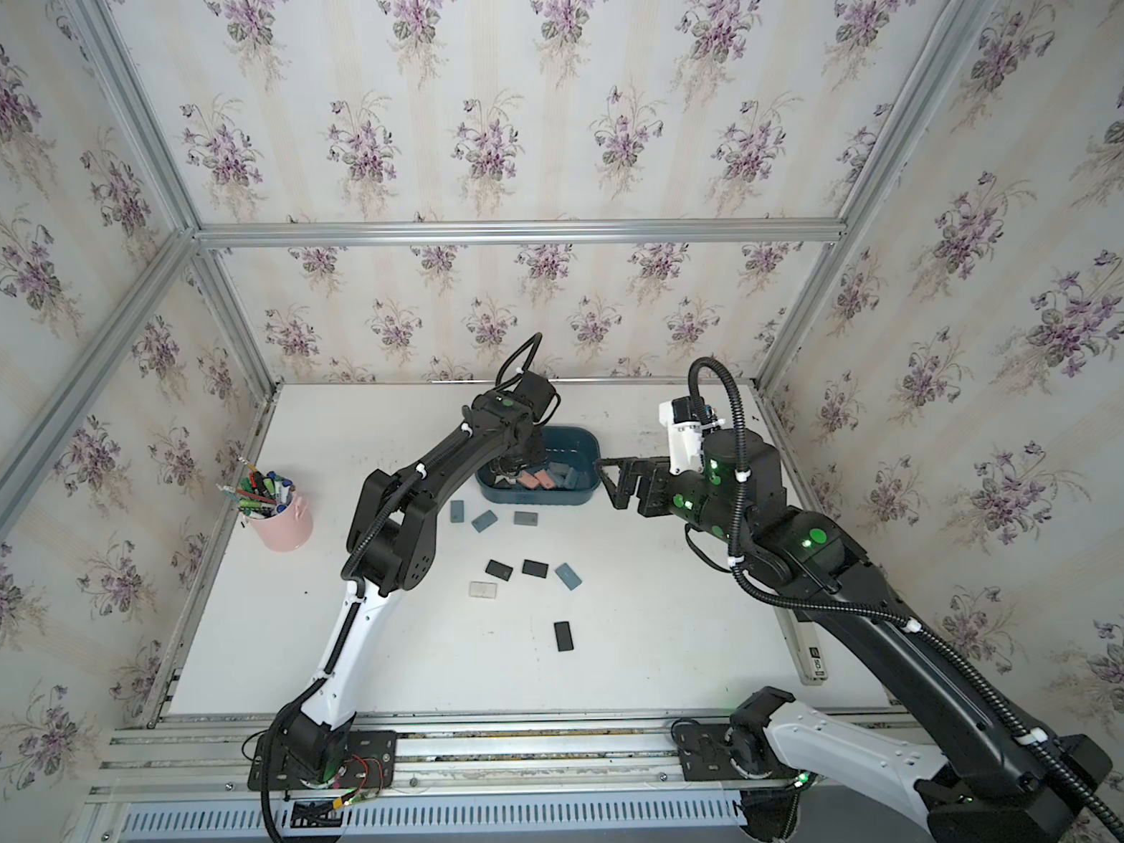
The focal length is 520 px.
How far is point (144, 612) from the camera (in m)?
0.835
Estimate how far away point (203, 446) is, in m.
0.998
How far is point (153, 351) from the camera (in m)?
0.873
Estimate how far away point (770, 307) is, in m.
1.117
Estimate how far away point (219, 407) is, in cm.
108.0
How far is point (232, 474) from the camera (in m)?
1.101
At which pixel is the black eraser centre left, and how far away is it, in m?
(495, 568), 0.927 m
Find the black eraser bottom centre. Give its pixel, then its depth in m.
(563, 636), 0.851 m
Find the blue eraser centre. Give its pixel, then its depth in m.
(572, 580), 0.911 m
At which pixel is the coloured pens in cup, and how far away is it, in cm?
(260, 495), 90.6 cm
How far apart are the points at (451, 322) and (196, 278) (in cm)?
49.3
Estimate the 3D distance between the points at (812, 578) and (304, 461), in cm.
92.8
